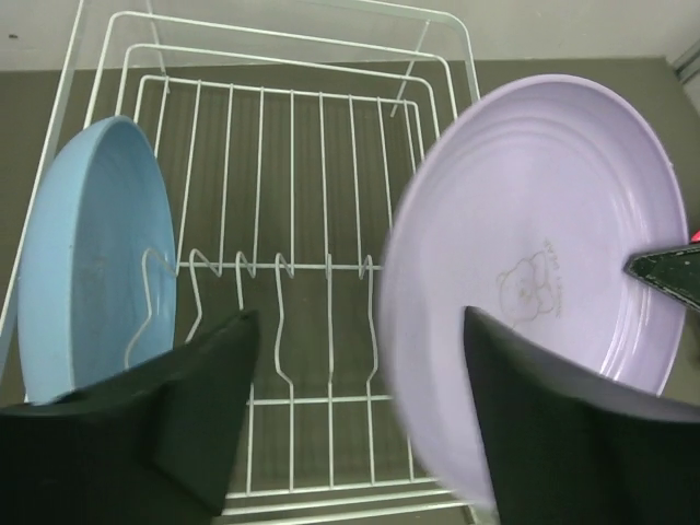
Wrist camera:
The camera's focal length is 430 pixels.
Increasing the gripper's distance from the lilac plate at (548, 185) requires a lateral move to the left.
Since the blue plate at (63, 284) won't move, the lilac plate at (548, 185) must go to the left in the image to meet it.
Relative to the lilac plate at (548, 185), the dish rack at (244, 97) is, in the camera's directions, 213 millimeters to the left, 129 millimeters up and 216 millimeters forward.
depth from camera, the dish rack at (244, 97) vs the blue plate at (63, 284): farther
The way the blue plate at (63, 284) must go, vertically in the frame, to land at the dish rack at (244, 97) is up.
